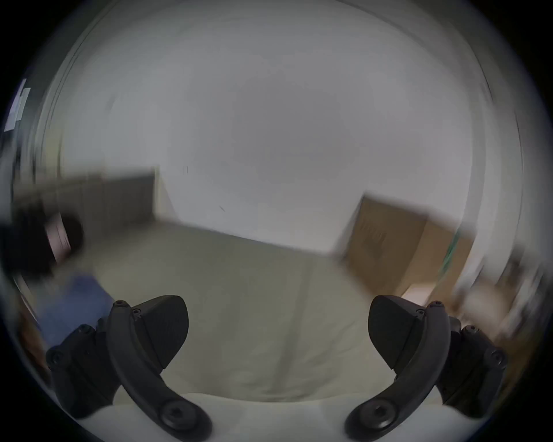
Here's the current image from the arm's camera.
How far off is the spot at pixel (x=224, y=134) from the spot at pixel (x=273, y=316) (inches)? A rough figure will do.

approximately 41 inches

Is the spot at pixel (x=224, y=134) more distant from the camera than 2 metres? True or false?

false

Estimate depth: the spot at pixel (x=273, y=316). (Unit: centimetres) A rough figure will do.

approximately 49 centimetres

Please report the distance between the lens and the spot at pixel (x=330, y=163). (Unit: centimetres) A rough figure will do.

approximately 95 centimetres

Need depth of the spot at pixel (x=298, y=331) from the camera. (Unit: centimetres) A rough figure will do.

approximately 43 centimetres

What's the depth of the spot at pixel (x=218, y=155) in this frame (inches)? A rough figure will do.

approximately 39 inches

